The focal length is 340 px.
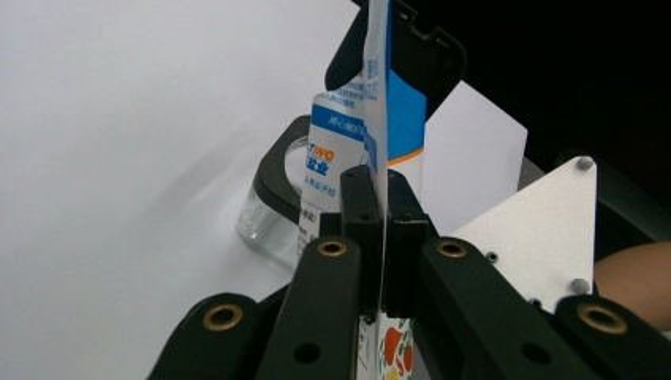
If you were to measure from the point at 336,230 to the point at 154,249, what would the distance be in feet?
0.600

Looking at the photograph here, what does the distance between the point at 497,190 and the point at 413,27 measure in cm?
27.3

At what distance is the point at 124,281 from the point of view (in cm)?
21.2

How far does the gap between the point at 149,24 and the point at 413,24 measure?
26.4 centimetres

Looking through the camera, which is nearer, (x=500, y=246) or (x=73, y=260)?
(x=500, y=246)

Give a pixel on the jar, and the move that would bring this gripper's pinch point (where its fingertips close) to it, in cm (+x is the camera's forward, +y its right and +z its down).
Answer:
(272,197), offset (8.1, -4.5, 0.2)

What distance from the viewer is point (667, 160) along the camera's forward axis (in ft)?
2.708

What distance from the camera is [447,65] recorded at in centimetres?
20.5

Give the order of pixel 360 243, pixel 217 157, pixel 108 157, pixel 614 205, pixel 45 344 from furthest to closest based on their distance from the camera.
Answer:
pixel 614 205, pixel 217 157, pixel 108 157, pixel 45 344, pixel 360 243

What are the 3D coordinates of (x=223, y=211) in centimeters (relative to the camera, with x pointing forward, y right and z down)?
(26.1, -8.5, 1.6)

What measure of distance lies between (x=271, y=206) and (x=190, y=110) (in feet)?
0.498

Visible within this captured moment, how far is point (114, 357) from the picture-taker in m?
0.191

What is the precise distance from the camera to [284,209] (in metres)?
0.196

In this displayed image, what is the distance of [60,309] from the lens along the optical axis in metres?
0.193

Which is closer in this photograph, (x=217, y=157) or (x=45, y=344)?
(x=45, y=344)

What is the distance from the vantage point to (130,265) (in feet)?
0.714

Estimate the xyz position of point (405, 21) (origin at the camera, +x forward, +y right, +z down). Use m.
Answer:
(0.199, 0.041, -0.098)

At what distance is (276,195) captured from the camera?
19.1 centimetres
